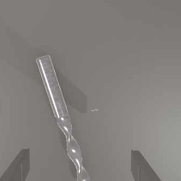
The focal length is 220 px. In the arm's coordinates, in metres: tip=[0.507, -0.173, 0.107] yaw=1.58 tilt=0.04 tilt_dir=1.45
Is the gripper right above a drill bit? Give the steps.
Drill bit: pixel (62, 116)
Where the gripper would land: (77, 132)
Error right in the image ≈ -0.013 m
Error up in the image ≈ 0.020 m
Image right, in the arm's axes = (cos(yaw), sin(yaw)) = (cos(1.58), sin(1.58)) = (-0.009, 1.000)
Image up, in the arm's axes = (-sin(yaw), cos(yaw)) = (-1.000, -0.009)
Move = error right × image right + error up × image up = -0.013 × (-0.009, 1.000) + 0.020 × (-1.000, -0.009) = (-0.020, -0.013) m
Target = tip + move = (0.507, -0.173) + (-0.020, -0.013) = (0.487, -0.186) m
Distance to move = √((-0.020)² + (-0.013)²) = 0.024 m
Lined up (within 0.02 m)? 0.024 ≥ 0.02, so no
